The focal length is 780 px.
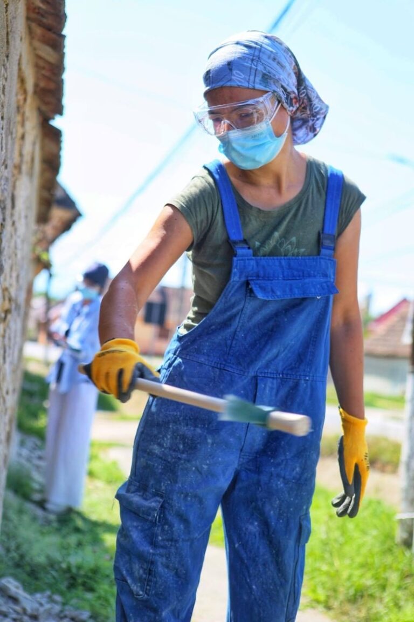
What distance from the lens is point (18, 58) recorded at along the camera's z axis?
3.00 meters

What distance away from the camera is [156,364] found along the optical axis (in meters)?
29.8

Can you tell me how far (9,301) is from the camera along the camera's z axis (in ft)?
11.9

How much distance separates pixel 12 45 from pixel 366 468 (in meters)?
1.90

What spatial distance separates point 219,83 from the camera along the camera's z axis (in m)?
2.40

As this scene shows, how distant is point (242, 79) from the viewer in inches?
93.9

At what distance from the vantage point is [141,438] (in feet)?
7.74

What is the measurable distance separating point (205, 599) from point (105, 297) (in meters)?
2.86

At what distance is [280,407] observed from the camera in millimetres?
2414

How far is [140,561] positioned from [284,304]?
876 mm

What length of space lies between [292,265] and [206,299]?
29 cm

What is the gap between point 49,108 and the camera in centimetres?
465

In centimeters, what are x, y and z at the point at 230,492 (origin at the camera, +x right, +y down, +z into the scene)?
(7, 56, 241)

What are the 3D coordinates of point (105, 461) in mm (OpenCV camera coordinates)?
(-1233, 1832, 9508)

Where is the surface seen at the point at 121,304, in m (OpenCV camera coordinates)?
(-0.24, -0.02, 2.18)

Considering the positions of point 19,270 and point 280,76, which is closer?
point 280,76

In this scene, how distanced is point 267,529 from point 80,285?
4.59m

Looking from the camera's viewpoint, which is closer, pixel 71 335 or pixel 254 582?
pixel 254 582

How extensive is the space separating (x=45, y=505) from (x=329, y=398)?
22.8 meters

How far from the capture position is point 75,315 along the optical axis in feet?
22.1

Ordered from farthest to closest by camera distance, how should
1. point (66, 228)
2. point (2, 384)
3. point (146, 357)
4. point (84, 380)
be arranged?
point (146, 357) → point (66, 228) → point (84, 380) → point (2, 384)

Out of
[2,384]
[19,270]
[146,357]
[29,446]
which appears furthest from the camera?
[146,357]

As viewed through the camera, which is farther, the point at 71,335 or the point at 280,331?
the point at 71,335
